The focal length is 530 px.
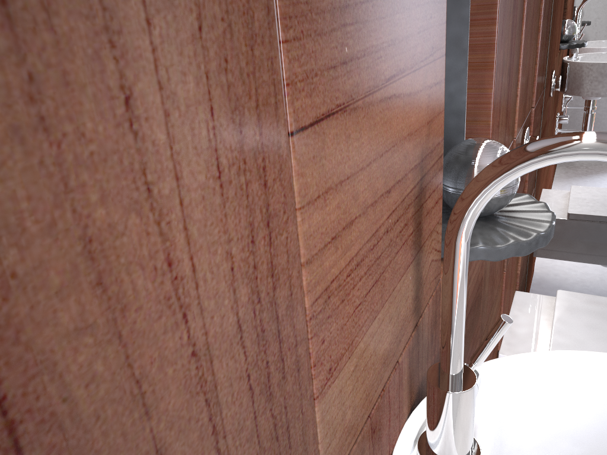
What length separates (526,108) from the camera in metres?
1.23

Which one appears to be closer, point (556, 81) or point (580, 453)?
point (580, 453)

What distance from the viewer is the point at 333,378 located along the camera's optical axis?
33 centimetres

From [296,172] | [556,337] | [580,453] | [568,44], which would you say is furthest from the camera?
[568,44]

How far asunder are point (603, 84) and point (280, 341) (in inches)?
63.2

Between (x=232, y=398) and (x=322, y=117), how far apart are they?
15cm

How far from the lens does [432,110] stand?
0.48 metres

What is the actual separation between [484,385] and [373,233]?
30cm

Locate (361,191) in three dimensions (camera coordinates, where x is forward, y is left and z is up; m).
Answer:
(0.34, -0.04, 0.02)

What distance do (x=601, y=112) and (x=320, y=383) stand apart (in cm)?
157

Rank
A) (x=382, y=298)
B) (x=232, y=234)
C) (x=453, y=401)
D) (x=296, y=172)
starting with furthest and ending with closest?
1. (x=453, y=401)
2. (x=382, y=298)
3. (x=296, y=172)
4. (x=232, y=234)

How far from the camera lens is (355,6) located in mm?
300

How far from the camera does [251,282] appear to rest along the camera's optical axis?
233mm

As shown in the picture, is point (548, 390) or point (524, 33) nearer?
point (548, 390)

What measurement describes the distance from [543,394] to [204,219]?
55cm

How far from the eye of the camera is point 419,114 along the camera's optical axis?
443 millimetres

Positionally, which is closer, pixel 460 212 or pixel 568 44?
pixel 460 212

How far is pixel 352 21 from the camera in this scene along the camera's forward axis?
0.30 m

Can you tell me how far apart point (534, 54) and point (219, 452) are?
131cm

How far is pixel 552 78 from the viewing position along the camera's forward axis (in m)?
1.58

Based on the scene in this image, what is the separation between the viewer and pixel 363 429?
40cm

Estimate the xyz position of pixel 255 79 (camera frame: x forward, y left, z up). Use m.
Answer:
(0.22, 0.02, 0.06)

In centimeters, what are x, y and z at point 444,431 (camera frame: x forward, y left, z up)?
(45, -12, -17)
